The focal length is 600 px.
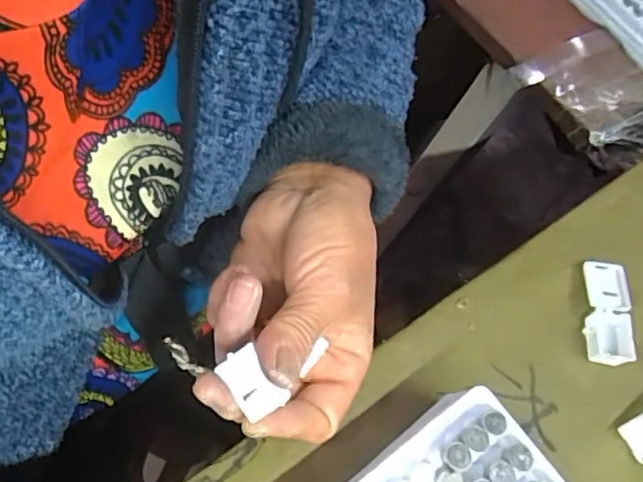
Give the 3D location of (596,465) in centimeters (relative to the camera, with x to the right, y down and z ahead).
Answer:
(12.8, 10.7, 30.3)

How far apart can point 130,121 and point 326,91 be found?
10.9 centimetres

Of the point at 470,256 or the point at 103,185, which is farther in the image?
the point at 470,256

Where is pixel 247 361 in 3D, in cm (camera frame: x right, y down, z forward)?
(-3.0, 4.7, 23.1)

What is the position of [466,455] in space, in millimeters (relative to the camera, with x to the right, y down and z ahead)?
(58, 88, 254)

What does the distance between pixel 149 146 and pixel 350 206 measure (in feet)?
0.312

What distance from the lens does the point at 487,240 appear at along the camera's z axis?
1.157 metres

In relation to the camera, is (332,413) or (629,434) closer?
(332,413)

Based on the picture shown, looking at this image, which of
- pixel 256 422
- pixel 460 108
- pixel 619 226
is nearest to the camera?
pixel 256 422

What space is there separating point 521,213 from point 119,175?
1005 millimetres

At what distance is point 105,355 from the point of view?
1.140ft

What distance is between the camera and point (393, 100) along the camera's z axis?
33.4 centimetres

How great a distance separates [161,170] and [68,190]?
0.044 meters

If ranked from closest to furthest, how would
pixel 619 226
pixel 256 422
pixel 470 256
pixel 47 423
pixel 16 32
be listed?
1. pixel 16 32
2. pixel 256 422
3. pixel 47 423
4. pixel 619 226
5. pixel 470 256

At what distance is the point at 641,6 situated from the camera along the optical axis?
51.8 cm

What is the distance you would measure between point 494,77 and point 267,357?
452 mm

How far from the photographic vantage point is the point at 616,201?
15.29 inches

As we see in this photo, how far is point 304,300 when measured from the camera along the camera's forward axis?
9.79 inches

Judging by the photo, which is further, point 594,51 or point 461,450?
point 594,51

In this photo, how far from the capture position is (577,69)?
499 millimetres

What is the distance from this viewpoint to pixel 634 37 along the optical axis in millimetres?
512

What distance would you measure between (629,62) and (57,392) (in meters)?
0.483

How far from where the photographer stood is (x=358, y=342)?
27.7 centimetres
